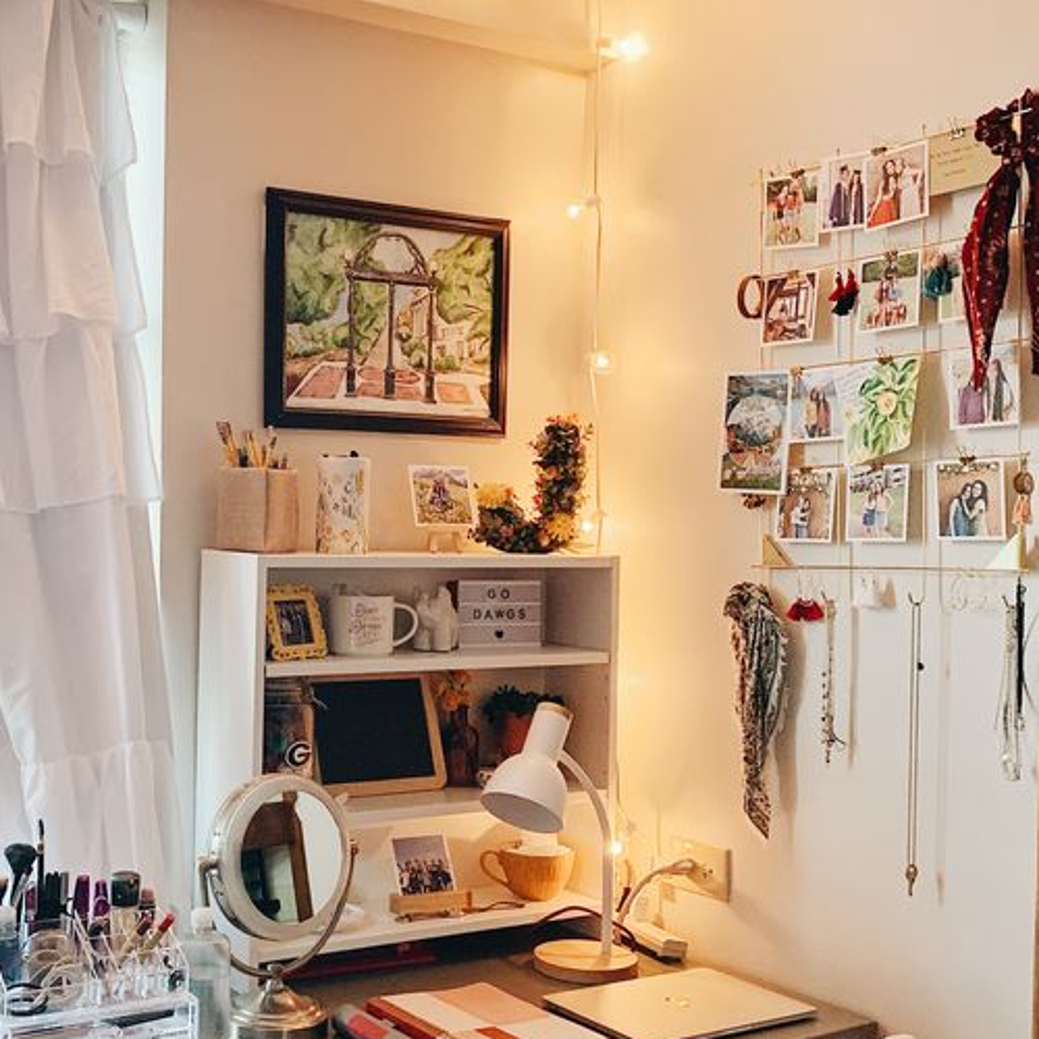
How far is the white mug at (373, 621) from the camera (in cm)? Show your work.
Edges: (328, 625), (418, 625)
Actual size ≈ 14.8 cm
Apparent size = 418 − 328 = 90 px
Focal length ≈ 1510 px
Distance = focal length × actual size / apparent size = 1510 × 14.8 / 90 = 248.3 cm
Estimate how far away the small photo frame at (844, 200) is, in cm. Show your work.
Edges: (842, 158), (844, 231)
Actual size ≈ 11.4 cm
Apparent size = √((844 − 842)² + (231 − 158)²) = 73 px
Distance = focal length × actual size / apparent size = 1510 × 11.4 / 73 = 235.8 cm
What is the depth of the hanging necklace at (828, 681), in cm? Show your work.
Edges: (827, 602), (837, 758)
Actual size ≈ 24.6 cm
Apparent size = √((837 − 827)² + (758 − 602)²) = 156 px
Distance = focal length × actual size / apparent size = 1510 × 24.6 / 156 = 238.1 cm
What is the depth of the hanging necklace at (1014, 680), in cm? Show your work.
Edges: (1018, 580), (1010, 780)
Actual size ≈ 27.9 cm
Apparent size = √((1018 − 1010)² + (780 − 580)²) = 200 px
Distance = focal length × actual size / apparent size = 1510 × 27.9 / 200 = 210.6 cm
